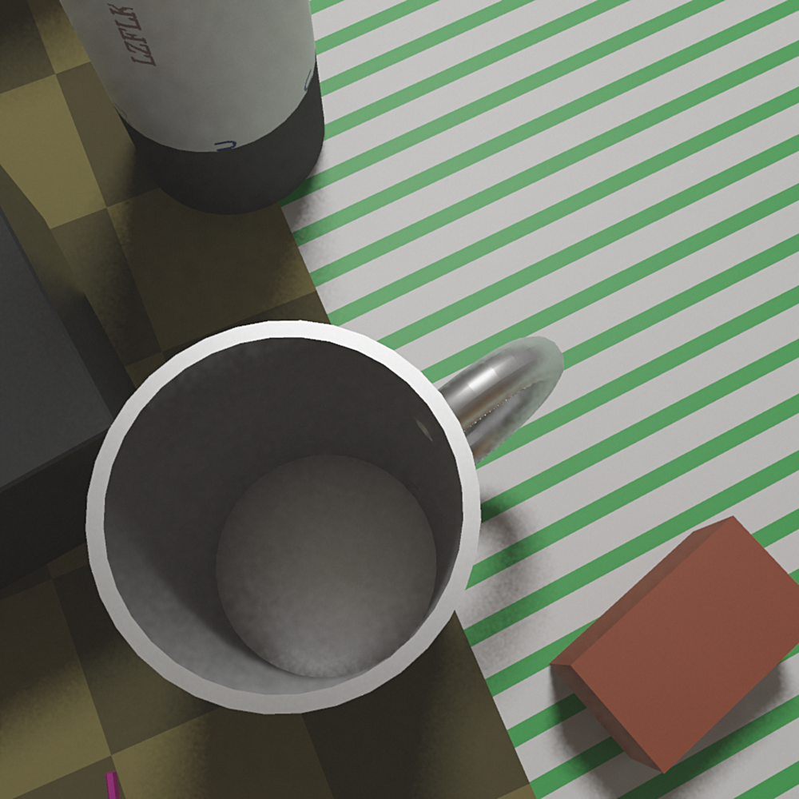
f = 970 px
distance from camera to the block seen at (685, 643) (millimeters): 240
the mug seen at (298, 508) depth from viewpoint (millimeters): 278
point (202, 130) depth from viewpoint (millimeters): 256
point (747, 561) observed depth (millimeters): 246
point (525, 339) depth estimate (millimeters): 200
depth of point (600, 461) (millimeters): 287
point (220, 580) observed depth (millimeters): 273
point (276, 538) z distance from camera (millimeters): 276
